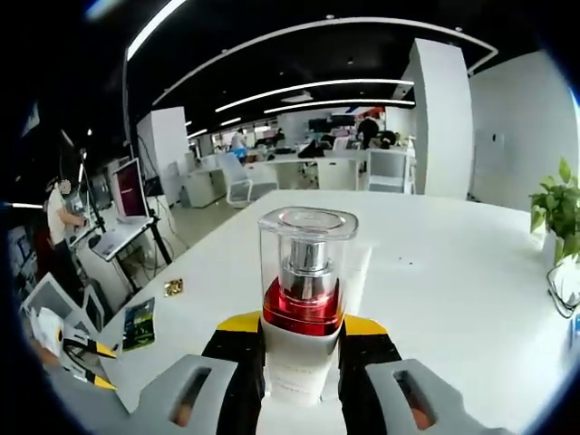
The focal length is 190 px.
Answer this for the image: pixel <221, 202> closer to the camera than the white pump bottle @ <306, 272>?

nope

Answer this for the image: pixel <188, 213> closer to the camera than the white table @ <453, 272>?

nope

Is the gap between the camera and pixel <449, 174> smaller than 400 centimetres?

yep

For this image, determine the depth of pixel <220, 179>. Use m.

Looks like 3.529 metres.

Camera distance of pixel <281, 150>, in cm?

Depth: 308.6 centimetres.

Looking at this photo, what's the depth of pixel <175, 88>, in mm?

Depth: 2494 millimetres.

